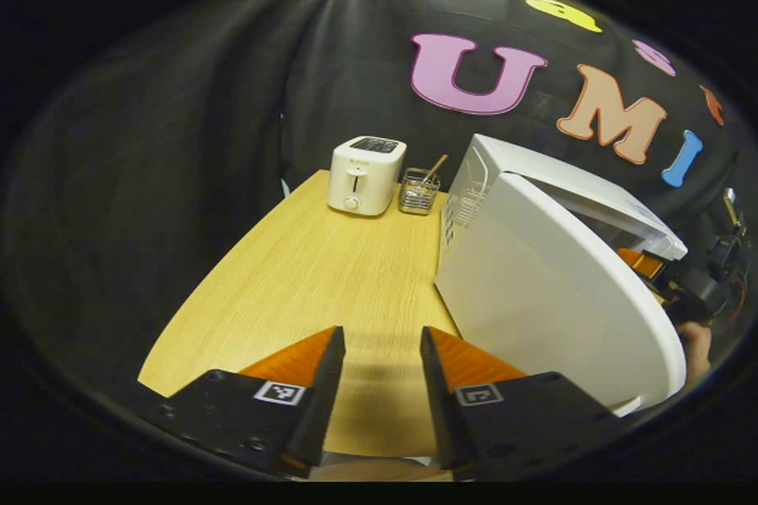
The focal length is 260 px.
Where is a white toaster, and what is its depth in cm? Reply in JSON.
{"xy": [366, 158], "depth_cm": 43.7}
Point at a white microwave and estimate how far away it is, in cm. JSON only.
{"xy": [554, 307], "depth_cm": 16.7}
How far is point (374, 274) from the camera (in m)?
0.394
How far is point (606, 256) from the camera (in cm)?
13.2
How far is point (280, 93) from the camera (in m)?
0.534
